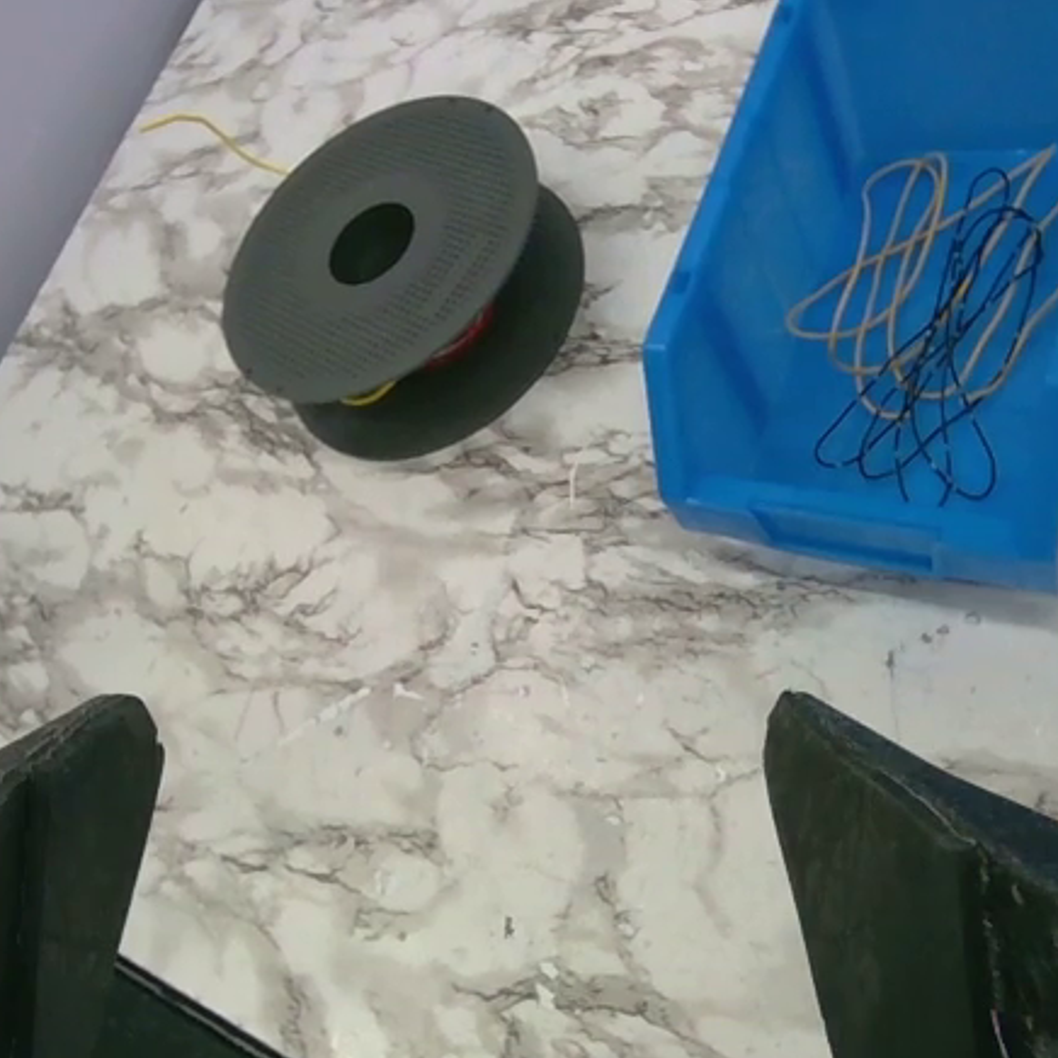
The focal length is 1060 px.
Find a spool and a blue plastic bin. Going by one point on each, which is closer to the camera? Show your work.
Spool: at (406, 270), depth: about 54.7 cm
Blue plastic bin: at (969, 76), depth: about 45.8 cm
Comparison: 45.8 < 54.7
Closer: blue plastic bin
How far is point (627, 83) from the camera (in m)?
0.625
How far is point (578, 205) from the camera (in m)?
0.604
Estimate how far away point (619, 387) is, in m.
0.540
